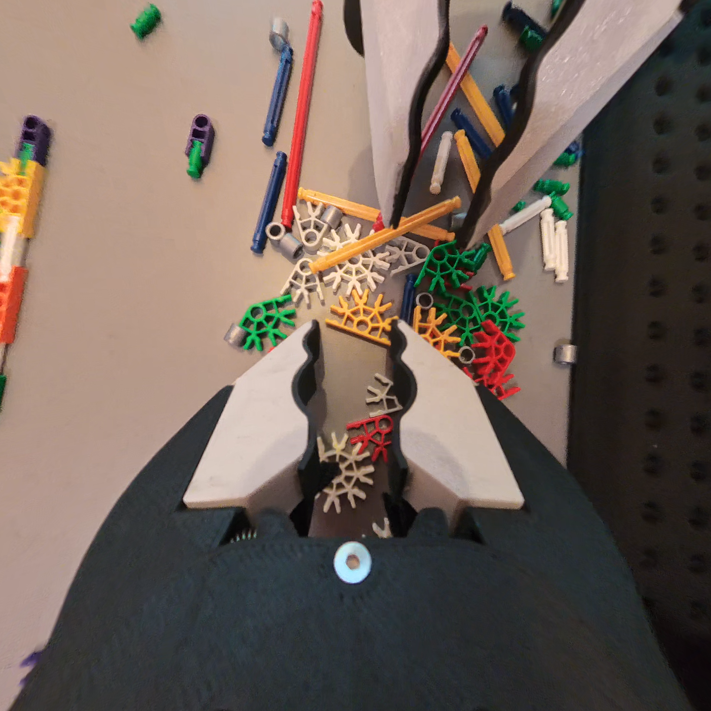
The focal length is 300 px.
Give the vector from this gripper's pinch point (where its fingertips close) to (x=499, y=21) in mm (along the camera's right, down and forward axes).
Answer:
(85, -181, 24)

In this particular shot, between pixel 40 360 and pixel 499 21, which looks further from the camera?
pixel 499 21

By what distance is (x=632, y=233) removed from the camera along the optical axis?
15.2 centimetres

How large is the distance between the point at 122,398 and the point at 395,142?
16.6 cm

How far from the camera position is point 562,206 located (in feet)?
0.54

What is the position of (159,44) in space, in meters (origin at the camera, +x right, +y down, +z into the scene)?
(-0.107, -0.170, 0.163)

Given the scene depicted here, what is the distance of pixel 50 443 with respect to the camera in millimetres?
146

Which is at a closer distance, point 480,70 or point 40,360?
point 40,360

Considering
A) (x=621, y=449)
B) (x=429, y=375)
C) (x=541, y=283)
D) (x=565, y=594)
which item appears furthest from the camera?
(x=541, y=283)

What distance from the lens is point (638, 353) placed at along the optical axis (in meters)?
0.15

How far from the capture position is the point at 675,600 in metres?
0.14

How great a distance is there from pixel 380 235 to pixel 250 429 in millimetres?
117

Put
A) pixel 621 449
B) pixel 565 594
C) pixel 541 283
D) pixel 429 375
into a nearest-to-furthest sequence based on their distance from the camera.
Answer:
1. pixel 565 594
2. pixel 429 375
3. pixel 621 449
4. pixel 541 283

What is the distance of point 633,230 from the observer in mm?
151

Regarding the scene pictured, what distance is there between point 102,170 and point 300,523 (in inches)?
8.27

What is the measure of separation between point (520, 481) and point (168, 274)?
17.5 centimetres

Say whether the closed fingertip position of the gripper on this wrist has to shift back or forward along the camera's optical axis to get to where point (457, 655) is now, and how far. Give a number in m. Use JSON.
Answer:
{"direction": "back", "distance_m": 0.112}

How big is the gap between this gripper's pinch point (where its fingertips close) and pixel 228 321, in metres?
0.07

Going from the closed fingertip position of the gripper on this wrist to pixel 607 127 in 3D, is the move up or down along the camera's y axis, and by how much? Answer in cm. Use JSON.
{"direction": "up", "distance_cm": 10.8}

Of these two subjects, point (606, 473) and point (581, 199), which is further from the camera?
point (581, 199)

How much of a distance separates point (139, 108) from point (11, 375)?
0.500 ft

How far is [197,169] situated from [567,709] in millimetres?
213

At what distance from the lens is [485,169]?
91 millimetres

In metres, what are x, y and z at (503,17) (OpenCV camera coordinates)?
(0.087, -0.199, 0.176)

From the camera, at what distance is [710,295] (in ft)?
0.49

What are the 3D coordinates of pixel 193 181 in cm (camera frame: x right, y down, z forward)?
(-8.6, -9.3, 15.9)

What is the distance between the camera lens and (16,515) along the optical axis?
14.2 cm
